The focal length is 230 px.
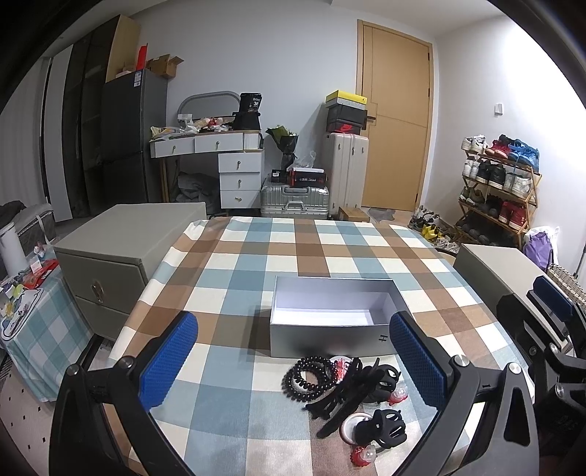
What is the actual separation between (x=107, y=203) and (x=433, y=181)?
343.3 cm

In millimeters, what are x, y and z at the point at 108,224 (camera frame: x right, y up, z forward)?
(-557, 79, 506)

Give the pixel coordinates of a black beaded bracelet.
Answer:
(311, 373)

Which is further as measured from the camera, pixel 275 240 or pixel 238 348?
pixel 275 240

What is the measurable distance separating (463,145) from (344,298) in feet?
5.842

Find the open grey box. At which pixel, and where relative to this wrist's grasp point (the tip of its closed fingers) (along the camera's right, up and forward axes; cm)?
[329, 318], offset (5.6, -7.0, 20.4)

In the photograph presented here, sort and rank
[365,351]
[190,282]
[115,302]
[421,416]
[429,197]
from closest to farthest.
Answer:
[421,416], [365,351], [190,282], [115,302], [429,197]

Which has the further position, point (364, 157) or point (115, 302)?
point (364, 157)

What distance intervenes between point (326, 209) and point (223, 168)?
857 millimetres

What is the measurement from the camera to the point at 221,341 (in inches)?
11.10

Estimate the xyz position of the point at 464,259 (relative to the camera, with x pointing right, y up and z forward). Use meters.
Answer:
(0.466, -0.025, 0.484)

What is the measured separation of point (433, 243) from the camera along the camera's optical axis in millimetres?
1397

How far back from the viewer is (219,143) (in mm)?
1503

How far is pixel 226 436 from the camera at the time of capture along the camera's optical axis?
0.165 m

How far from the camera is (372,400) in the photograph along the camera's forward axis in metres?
0.204

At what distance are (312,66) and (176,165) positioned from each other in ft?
5.346

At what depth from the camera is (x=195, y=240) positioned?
539 millimetres

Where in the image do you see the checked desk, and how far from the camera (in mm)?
[234,256], 484 mm

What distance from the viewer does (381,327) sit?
0.795 ft

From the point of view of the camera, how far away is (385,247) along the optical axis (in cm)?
56.3
